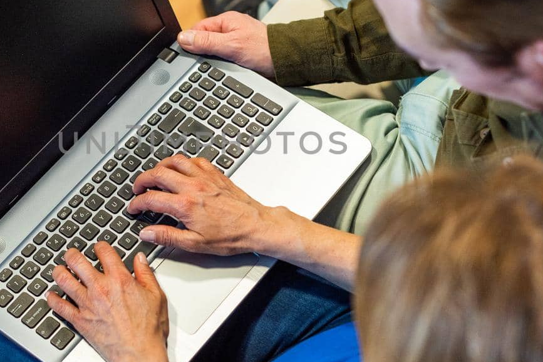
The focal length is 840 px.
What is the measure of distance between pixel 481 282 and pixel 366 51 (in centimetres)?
58

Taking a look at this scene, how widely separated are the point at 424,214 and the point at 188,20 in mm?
1135

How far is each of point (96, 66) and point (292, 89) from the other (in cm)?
26

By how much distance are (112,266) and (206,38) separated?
29 centimetres

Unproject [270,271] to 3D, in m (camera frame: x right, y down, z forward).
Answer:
(0.00, 0.10, 0.97)

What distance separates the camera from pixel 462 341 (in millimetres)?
488

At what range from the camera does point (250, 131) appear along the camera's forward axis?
983 millimetres

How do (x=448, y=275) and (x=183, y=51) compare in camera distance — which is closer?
(x=448, y=275)

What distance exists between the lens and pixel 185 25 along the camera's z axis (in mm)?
1571

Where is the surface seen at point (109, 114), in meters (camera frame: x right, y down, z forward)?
(-0.19, -0.08, 0.98)

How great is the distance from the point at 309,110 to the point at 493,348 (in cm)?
55

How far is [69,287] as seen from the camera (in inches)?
34.2

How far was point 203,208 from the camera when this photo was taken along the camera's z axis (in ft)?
2.90

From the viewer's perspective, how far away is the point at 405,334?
508mm

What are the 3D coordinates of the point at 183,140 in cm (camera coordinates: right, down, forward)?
(-10, -5, 97)

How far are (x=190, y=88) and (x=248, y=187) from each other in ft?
0.45

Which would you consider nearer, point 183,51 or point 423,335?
point 423,335

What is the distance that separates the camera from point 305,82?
3.40 feet

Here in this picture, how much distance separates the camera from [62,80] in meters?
0.91

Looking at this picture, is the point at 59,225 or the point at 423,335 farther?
the point at 59,225

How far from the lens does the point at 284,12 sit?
1.16 metres
